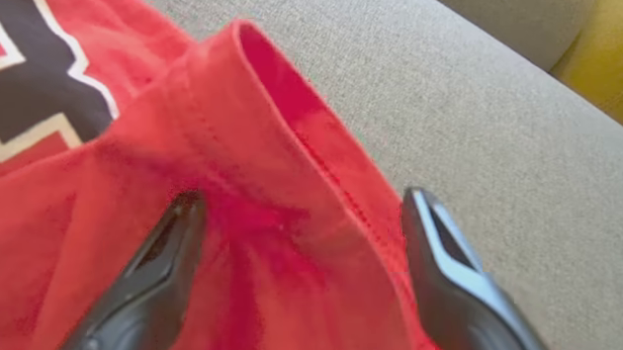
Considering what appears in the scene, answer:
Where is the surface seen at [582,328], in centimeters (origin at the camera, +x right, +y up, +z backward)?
(11.7, -6.6, -21.5)

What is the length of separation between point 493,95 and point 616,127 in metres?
0.114

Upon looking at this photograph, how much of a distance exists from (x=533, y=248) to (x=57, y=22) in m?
0.210

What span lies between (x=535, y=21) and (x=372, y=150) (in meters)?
0.337

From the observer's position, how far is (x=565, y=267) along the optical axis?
0.749 ft

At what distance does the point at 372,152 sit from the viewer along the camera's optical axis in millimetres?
216

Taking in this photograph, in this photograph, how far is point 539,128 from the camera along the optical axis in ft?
0.913

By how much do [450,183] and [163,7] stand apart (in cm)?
15.0

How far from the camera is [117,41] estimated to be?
0.143 meters

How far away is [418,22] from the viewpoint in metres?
0.285

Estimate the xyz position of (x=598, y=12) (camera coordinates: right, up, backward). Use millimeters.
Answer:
(293, 166, -499)

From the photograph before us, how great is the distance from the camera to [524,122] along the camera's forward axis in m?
0.274

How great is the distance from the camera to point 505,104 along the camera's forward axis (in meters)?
0.276

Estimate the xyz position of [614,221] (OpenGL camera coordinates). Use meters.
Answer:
(0.160, -0.025, -0.262)

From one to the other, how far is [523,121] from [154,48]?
20.8 centimetres

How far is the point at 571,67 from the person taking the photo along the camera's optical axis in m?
0.497

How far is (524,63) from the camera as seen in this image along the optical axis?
32.5cm

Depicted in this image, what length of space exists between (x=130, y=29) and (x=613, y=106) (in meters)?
0.457

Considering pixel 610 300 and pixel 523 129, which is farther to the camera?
pixel 523 129
